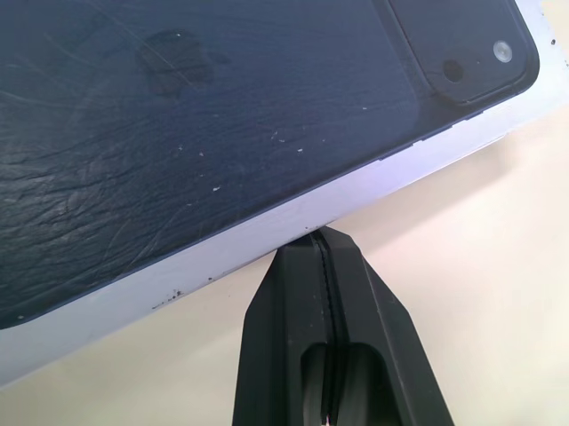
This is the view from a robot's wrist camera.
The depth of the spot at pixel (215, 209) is 7.8 cm.
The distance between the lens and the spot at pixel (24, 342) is 6.8 cm.
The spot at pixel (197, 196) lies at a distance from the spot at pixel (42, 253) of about 3.3 cm.
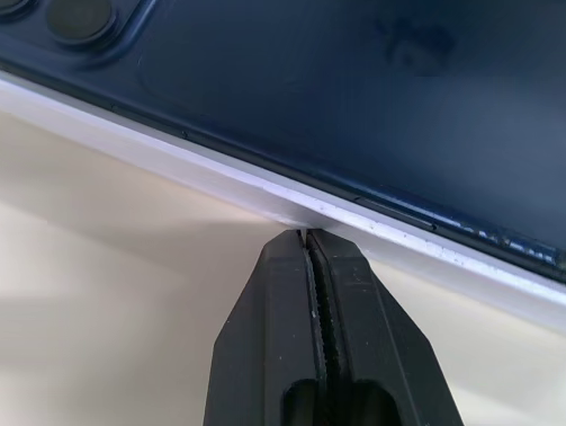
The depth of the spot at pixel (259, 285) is 7.3 cm.
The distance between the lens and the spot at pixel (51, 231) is 10.2 cm.
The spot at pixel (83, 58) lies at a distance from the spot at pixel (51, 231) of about 4.1 cm.
